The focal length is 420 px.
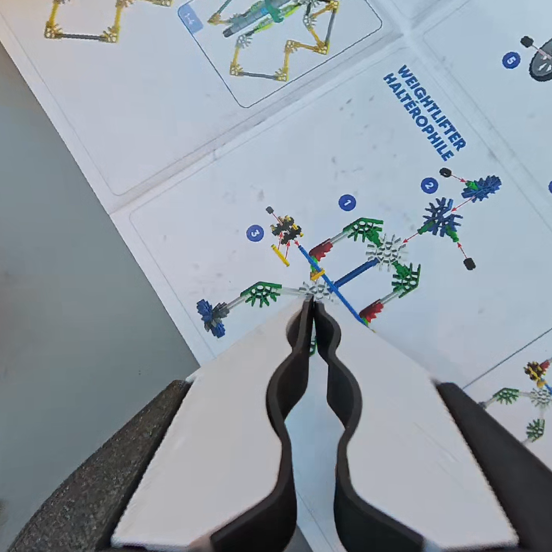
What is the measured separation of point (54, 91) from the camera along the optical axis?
202 mm

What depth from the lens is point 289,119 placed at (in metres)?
0.19

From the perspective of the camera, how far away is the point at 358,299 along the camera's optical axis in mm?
160

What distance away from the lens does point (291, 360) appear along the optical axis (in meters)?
0.10

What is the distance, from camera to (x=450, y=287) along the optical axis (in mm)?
157

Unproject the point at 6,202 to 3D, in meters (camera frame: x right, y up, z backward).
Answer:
(-0.106, 0.026, -0.189)

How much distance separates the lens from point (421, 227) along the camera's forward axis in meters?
0.17

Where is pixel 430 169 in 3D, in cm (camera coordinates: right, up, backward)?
(6.4, 4.1, -17.2)

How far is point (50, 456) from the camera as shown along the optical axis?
0.509 ft

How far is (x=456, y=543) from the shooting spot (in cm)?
5.5

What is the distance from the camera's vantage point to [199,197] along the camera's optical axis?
0.18m

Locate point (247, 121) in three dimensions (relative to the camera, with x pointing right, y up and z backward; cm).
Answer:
(-1.0, 6.1, -18.8)
